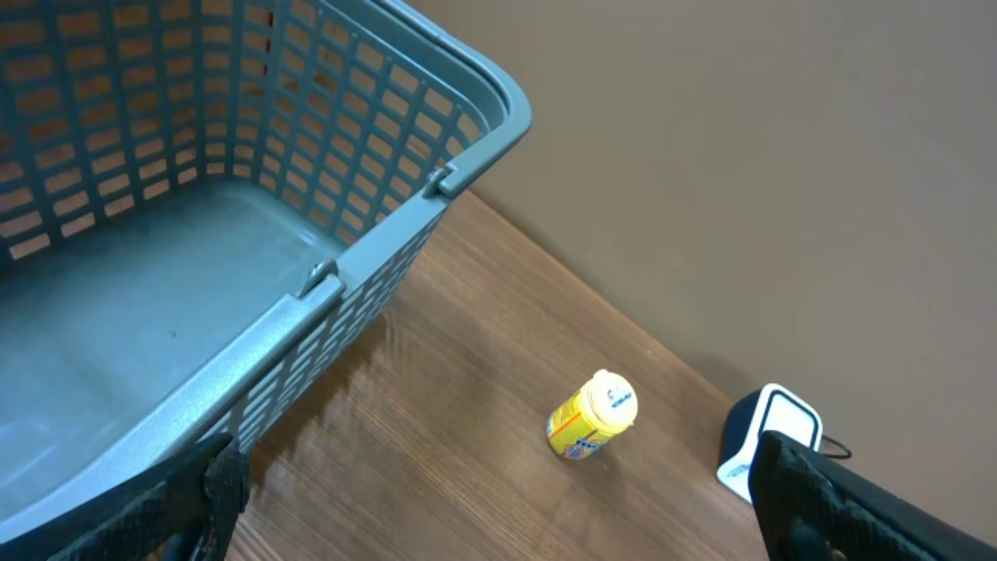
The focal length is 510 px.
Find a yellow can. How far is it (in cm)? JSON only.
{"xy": [597, 413], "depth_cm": 47.1}
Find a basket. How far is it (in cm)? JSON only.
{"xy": [246, 139], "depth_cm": 50.4}
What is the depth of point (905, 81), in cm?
47.1
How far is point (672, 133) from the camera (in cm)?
59.6
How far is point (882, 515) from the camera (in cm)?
6.4
